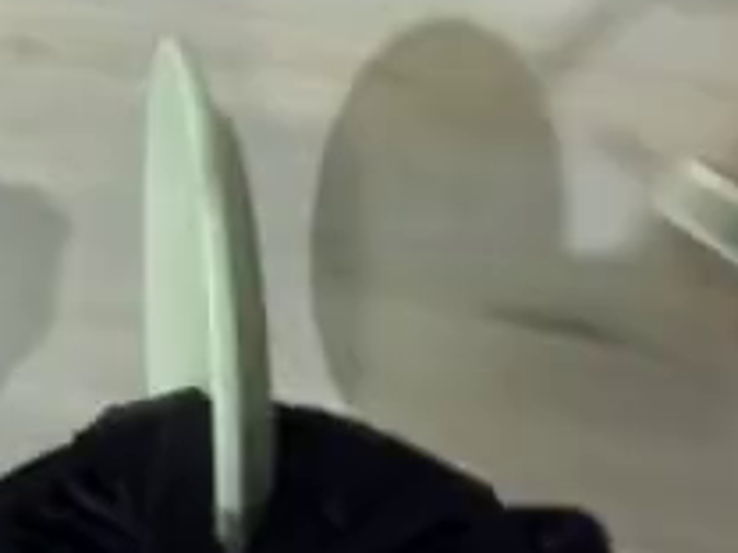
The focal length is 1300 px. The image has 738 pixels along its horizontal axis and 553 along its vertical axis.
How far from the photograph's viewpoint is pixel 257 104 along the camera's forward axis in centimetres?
36.3

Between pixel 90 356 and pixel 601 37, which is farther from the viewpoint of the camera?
pixel 90 356

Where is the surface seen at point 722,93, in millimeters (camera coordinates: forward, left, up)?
(335, -86, 45)

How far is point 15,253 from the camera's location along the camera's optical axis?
1.262ft

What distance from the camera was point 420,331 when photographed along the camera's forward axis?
35.8cm

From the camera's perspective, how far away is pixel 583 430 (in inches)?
13.78

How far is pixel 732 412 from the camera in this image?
1.119 feet

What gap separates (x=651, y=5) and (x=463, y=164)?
0.060m

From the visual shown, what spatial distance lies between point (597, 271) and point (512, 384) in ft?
0.123

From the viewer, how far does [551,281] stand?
348 millimetres

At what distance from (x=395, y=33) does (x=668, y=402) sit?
120mm

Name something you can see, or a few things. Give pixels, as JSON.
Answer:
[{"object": "plate", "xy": [211, 285]}]

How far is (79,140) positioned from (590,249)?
149 mm

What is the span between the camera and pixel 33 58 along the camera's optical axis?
1.240 feet

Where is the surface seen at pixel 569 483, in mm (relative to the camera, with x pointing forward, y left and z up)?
(353, -53, -56)

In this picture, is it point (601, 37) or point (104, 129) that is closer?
point (601, 37)

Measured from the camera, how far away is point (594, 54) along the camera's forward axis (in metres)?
0.341
